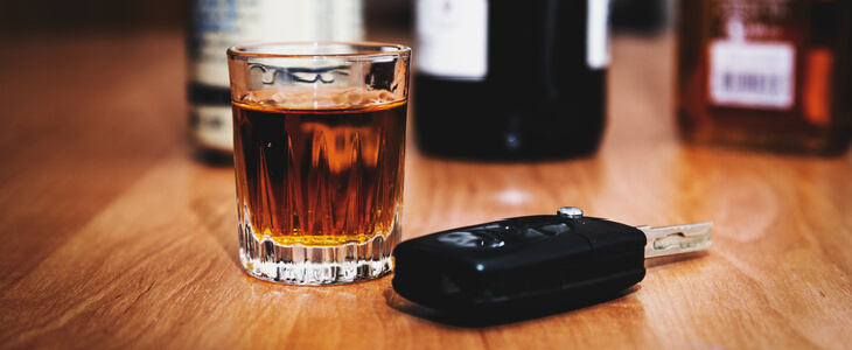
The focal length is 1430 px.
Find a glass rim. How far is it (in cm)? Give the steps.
Location: (319, 43)
Edges: (228, 50), (410, 48)
Size in the image = sqrt((410 - 228)^2 + (50 - 48)^2) = 182 px
Physical size ≈ 5.1 cm
Distance from the camera = focal length * physical size / size in the image = 1430 * 5.1 / 182 = 40.1 cm
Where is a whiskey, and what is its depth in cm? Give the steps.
Location: (320, 169)
Edges: (236, 174), (403, 163)
Size in the image = sqrt((403 - 236)^2 + (174 - 163)^2) = 167 px
Physical size ≈ 4.5 cm
Distance from the camera = focal length * physical size / size in the image = 1430 * 4.5 / 167 = 38.5 cm
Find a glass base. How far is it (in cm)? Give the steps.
Location: (316, 260)
Edges: (239, 259), (392, 260)
Size in the image = sqrt((392 - 239)^2 + (260 - 259)^2) = 153 px
Physical size ≈ 4.2 cm
Distance from the camera = focal length * physical size / size in the image = 1430 * 4.2 / 153 = 39.3 cm
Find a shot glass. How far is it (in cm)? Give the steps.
Location: (319, 159)
Edges: (316, 282), (321, 42)
Size in the image = sqrt((321 - 316)^2 + (282 - 42)^2) = 240 px
Physical size ≈ 6.5 cm
Distance from the camera = focal length * physical size / size in the image = 1430 * 6.5 / 240 = 38.7 cm
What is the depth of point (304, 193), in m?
0.386
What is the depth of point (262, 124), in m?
0.386
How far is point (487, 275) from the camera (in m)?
0.340
